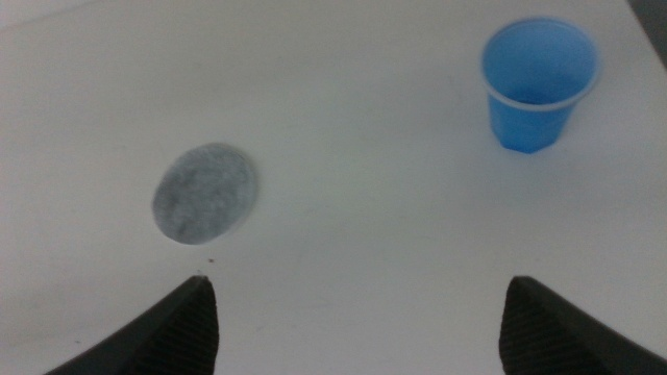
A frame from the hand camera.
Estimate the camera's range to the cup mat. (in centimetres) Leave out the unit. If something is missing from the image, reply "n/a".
39.3
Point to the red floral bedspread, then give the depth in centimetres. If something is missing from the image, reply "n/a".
n/a
